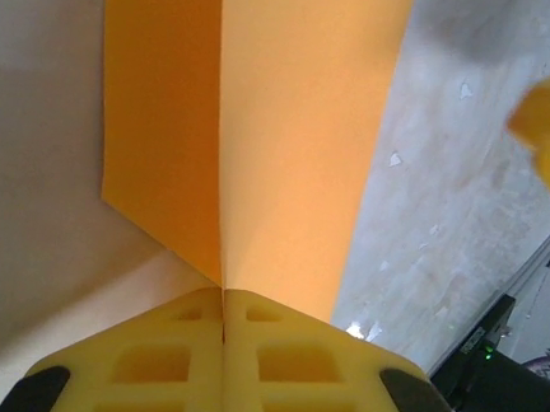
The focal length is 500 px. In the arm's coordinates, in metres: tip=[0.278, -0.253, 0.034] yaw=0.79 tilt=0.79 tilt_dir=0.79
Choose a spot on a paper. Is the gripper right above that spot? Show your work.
Paper: pixel (304, 14)
Going straight down, the gripper lands at: (156, 264)
Error right in the image: about 0.037 m
Error up in the image: about 0.048 m
Image right, in the arm's axes = (cos(yaw), sin(yaw)) = (cos(0.79), sin(0.79)) = (0.704, 0.710)
Image up, in the arm's axes = (-sin(yaw), cos(yaw)) = (-0.710, 0.704)
Move = error right * image right + error up * image up = 0.037 * (0.704, 0.710) + 0.048 * (-0.710, 0.704) = (-0.008, 0.060) m
New position = tip + move = (0.278, -0.253) + (-0.008, 0.060) = (0.270, -0.193) m
Length of the move = sqrt((-0.008)^2 + 0.060^2) = 0.061 m
Lined up (within 0.02 m)? 0.061 >= 0.02, so no
